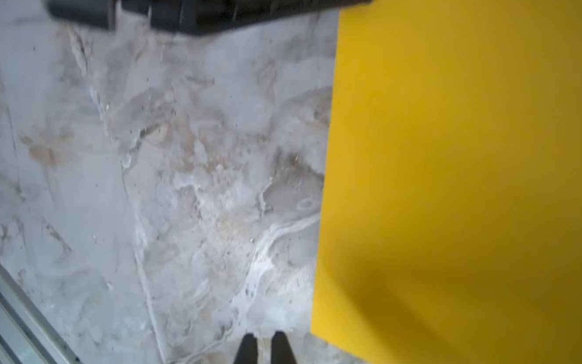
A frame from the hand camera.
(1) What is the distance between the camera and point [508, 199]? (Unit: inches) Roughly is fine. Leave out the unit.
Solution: 5
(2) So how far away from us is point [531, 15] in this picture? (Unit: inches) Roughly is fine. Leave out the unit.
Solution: 4
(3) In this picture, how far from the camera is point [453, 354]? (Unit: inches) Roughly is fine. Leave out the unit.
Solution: 5
